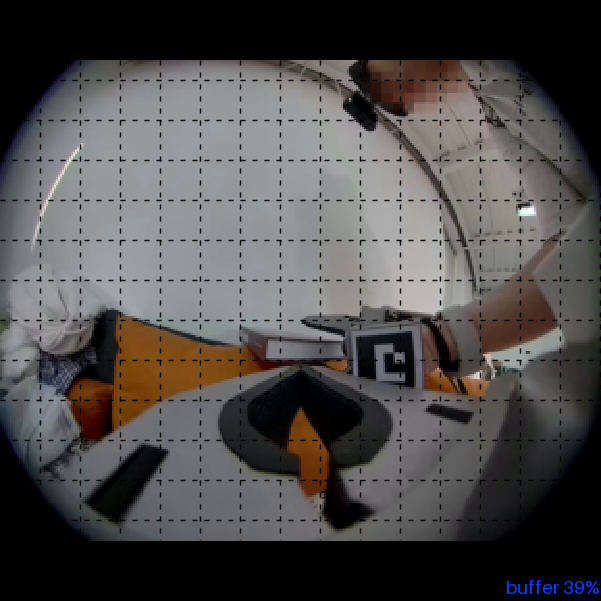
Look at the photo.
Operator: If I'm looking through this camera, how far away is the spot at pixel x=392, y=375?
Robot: The estimated depth of the spot at pixel x=392, y=375 from the camera is 4.1 in.
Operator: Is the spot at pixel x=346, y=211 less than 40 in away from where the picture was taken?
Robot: yes
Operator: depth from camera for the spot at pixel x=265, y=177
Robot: In camera coordinates, the spot at pixel x=265, y=177 has a depth of 15.4 in.
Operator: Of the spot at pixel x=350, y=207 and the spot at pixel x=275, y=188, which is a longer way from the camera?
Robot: Checking the spot at pixel x=350, y=207 against the spot at pixel x=275, y=188, the farther from the camera turns out to be the spot at pixel x=350, y=207.
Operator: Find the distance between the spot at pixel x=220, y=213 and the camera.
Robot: The estimated depth of the spot at pixel x=220, y=213 from the camera is 13.7 in.
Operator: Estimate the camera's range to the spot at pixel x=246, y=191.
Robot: In camera coordinates, the spot at pixel x=246, y=191 has a depth of 14.7 in.
